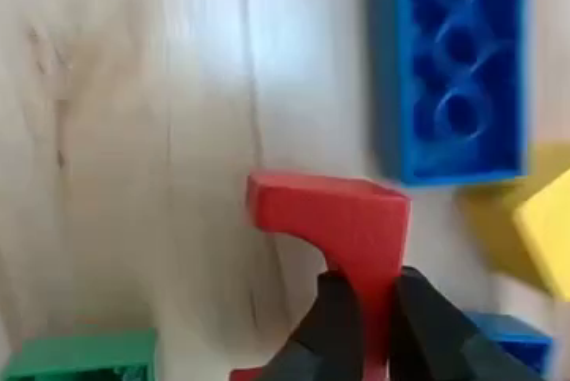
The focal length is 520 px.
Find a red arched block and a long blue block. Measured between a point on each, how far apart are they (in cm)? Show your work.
Red arched block: pixel (332, 220), depth ~ 9.6 cm
Long blue block: pixel (450, 49), depth ~ 12.2 cm
Difference across the image ~ 5.0 cm
Depth difference = 12.2 - 9.6 = 2.6 cm
Distance = sqrt(difference across the image**2 + depth difference**2) = sqrt(5.0**2 + 2.6**2) = 5.6 cm
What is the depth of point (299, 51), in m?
0.134
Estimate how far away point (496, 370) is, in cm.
6.6
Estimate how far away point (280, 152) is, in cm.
13.6
